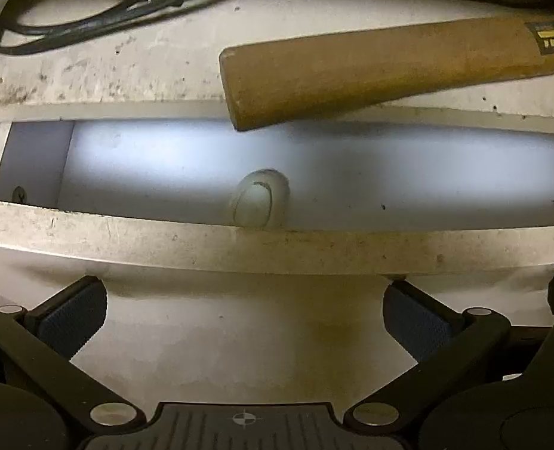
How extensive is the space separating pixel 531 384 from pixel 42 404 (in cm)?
8.1

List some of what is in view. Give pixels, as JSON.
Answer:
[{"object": "wooden-handled hammer", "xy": [425, 64]}, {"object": "white drawer", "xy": [246, 244]}]

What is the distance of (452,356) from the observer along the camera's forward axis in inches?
3.18

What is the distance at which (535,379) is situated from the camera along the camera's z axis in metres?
0.07

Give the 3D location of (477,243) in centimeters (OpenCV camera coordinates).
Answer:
(6.7, 0.7, 13.8)

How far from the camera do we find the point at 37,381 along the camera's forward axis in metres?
0.07

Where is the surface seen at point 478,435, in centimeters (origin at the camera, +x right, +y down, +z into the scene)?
(3.0, 3.2, 5.6)

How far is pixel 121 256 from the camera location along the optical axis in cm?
12.9

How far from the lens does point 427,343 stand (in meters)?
0.11

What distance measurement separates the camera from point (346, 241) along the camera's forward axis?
0.446 ft

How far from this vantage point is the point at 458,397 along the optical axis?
66mm

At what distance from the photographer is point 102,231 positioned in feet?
0.43
